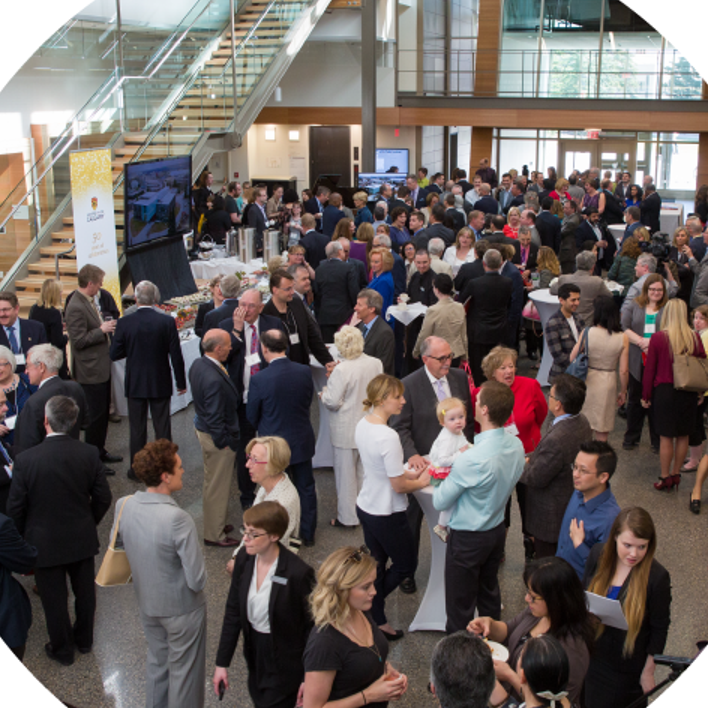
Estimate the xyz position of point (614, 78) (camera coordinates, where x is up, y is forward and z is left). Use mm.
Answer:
(5956, 19583, -5632)

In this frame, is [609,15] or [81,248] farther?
[609,15]

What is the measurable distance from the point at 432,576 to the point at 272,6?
1275 cm

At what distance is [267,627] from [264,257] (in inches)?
357

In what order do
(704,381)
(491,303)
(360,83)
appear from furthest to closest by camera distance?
(360,83), (491,303), (704,381)

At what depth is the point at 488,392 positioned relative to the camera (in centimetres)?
412

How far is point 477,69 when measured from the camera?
2068 centimetres

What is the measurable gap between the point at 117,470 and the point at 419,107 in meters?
15.4

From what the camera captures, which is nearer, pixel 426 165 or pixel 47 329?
pixel 47 329

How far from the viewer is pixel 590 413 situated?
688 centimetres

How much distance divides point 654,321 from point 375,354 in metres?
2.26

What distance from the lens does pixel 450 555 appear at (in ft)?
14.2

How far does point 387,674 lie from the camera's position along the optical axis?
306cm

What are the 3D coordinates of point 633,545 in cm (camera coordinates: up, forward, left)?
(-74, 347, -108)

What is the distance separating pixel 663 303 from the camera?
23.4 ft

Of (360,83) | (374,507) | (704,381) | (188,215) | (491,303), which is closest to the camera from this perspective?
(374,507)

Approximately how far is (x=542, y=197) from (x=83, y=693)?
11022 mm

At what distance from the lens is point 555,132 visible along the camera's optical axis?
22314 millimetres

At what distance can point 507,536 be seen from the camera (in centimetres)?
614

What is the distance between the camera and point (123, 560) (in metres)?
3.79

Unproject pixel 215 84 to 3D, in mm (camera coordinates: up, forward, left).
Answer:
(4097, 13790, 2111)

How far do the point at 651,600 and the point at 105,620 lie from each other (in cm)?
304

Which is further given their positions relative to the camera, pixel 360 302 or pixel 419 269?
pixel 419 269
